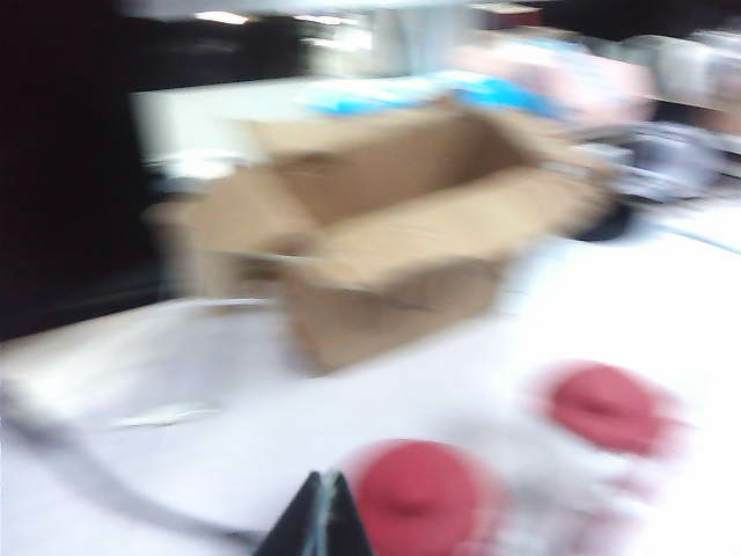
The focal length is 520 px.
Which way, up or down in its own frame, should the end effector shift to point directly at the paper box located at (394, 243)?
Down.
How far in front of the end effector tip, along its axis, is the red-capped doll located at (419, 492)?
7.3 cm.
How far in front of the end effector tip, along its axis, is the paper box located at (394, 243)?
20.3 cm.
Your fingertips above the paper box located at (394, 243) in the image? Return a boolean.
False.
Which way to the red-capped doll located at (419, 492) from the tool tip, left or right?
Right.
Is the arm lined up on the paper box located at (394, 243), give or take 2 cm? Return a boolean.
False
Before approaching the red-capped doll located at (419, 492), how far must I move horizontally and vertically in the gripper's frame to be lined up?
Right: 2.4 cm; down: 9.1 cm.
